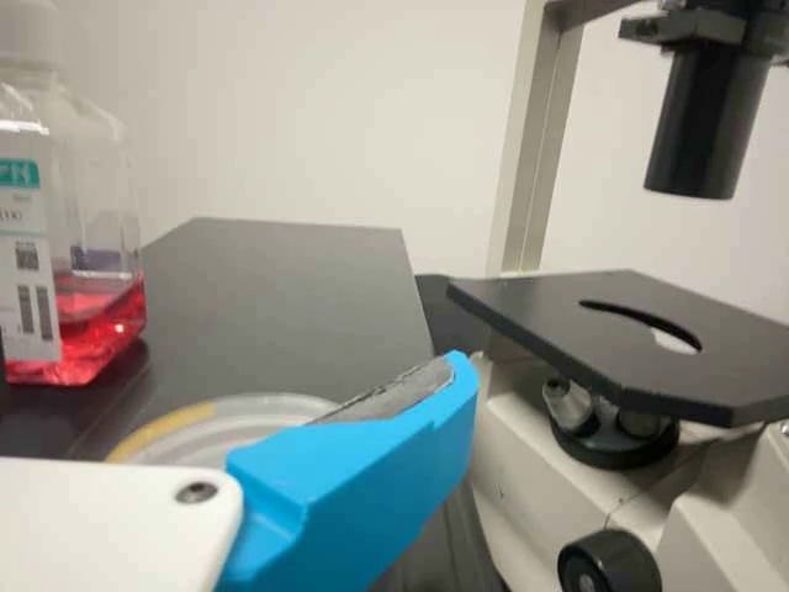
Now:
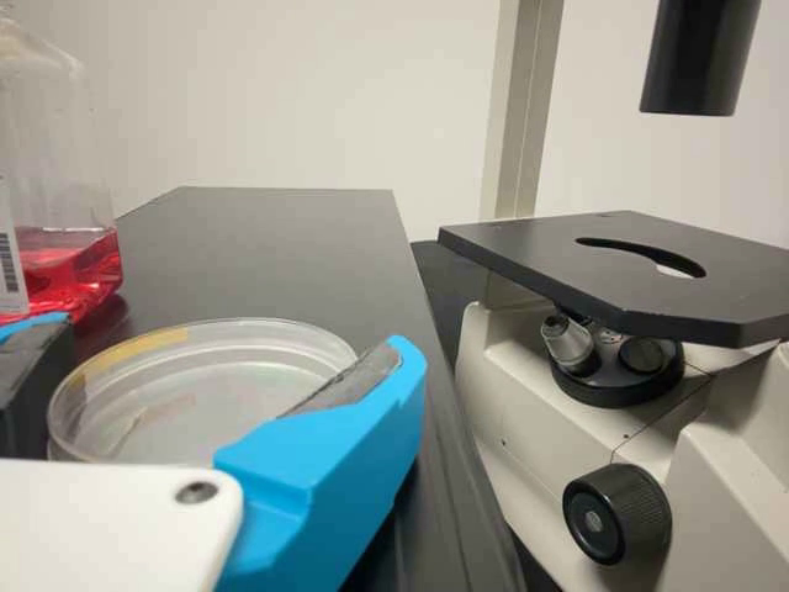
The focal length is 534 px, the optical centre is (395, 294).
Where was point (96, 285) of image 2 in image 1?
[122, 328]
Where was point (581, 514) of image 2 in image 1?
[575, 577]
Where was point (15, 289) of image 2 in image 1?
[49, 338]
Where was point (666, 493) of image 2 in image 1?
[657, 562]
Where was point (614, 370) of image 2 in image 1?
[611, 433]
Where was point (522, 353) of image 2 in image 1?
[522, 407]
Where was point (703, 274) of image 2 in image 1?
[699, 348]
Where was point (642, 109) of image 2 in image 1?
[646, 185]
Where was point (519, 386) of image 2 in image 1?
[519, 441]
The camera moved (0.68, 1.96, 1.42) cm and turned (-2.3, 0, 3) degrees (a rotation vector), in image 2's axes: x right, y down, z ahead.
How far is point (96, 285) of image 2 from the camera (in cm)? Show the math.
Same point in image 1: (122, 328)
Lens distortion: small
With the camera's turn undone = (122, 328) rotated by (2.3, 0, -3) degrees = (124, 321)
Disparity in y = 321 - 285 = 36 px
Pixels from centre = 321 - 294 = 27 px
Depth = (focal length × move down - pixels from centre × move ahead) / disparity = (534 × 1.96 - 27 × 1.42) / 36 = (1046.64 - 38.34) / 36 = 1008.3 / 36 = 28.0 cm
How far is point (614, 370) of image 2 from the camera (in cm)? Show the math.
Same point in image 1: (611, 433)
Lens distortion: small
With the camera's turn undone = (611, 433) rotated by (2.3, 0, -3) degrees = (615, 399)
Disparity in y = 399 - 370 = 29 px
Pixels from centre = 399 - 294 = 105 px
Depth = (focal length × move down - pixels from centre × move ahead) / disparity = (534 × 1.96 - 105 × 1.42) / 29 = (1046.64 - 149.1) / 29 = 897.54 / 29 = 30.9 cm
